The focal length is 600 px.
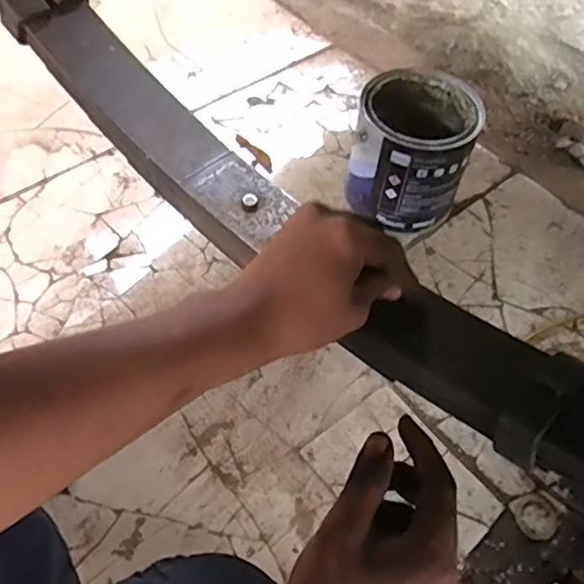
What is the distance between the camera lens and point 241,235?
1.555ft

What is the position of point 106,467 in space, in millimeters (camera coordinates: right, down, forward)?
(-187, 177, 604)

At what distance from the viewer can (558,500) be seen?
618 mm

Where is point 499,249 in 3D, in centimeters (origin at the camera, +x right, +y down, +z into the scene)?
(26.9, -5.5, 77.9)

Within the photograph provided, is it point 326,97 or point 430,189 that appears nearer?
point 430,189

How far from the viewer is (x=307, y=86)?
956 mm

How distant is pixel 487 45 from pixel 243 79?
16.02 inches

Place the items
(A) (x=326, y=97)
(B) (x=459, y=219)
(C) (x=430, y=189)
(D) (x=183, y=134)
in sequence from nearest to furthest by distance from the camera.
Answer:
(D) (x=183, y=134) → (C) (x=430, y=189) → (B) (x=459, y=219) → (A) (x=326, y=97)

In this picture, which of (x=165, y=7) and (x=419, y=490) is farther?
(x=165, y=7)

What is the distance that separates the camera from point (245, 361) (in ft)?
1.120

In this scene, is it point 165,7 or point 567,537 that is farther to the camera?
point 165,7

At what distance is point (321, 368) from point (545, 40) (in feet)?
2.447

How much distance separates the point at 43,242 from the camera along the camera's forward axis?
75.9cm

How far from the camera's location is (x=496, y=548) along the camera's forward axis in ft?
1.932

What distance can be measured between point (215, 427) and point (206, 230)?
0.804 feet

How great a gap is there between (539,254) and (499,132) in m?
0.230

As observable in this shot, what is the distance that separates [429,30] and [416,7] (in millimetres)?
72

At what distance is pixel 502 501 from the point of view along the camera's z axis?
61.4 cm

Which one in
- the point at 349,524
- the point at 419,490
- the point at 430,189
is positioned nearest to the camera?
the point at 349,524

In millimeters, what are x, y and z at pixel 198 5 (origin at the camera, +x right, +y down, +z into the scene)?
(-166, -508, 1065)

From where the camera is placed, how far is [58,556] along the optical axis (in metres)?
0.435

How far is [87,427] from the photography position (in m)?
0.289

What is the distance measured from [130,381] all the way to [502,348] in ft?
0.782
